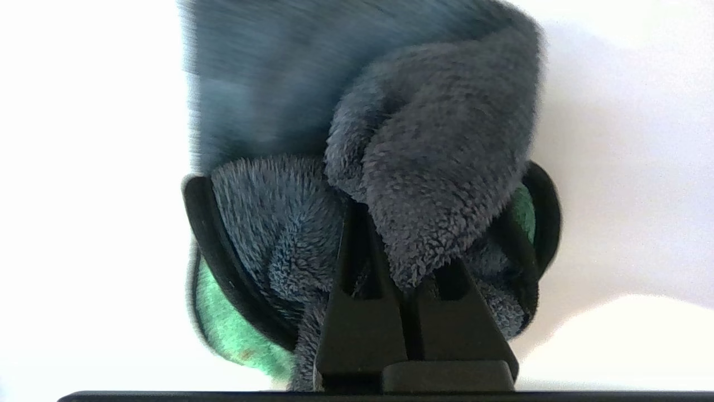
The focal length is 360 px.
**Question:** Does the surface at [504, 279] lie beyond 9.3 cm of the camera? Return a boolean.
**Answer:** True

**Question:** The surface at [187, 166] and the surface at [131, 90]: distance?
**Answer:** Just about 3.6 cm.

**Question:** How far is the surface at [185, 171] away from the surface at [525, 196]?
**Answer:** I'd say 14.1 cm.

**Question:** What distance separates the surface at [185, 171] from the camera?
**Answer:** Estimated at 15.8 cm.

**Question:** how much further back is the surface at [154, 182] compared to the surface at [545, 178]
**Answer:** I'd say 2.1 cm.

